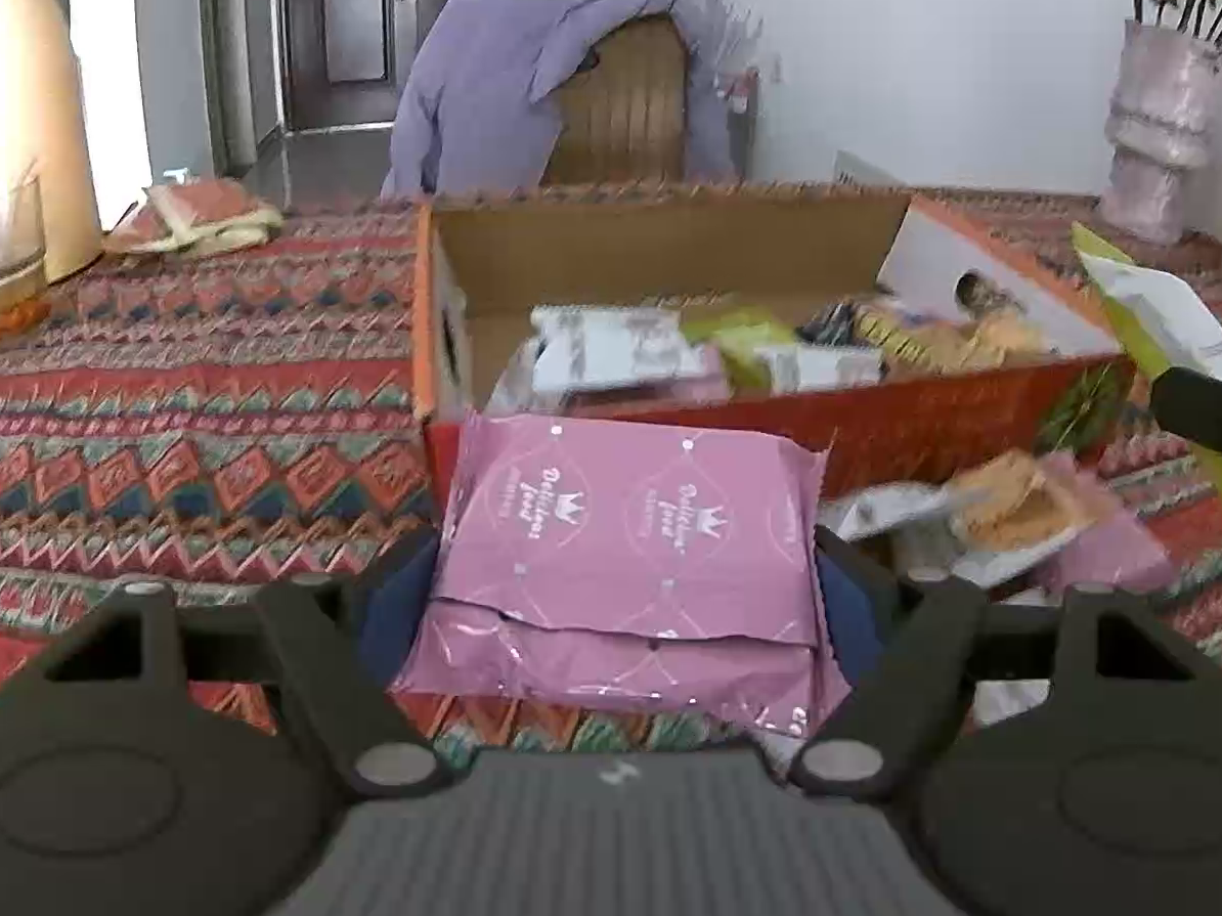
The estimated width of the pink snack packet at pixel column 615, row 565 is 6.9 centimeters.
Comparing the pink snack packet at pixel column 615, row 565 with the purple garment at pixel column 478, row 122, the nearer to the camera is the pink snack packet.
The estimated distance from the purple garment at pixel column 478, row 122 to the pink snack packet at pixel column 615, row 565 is 114.3 centimeters.
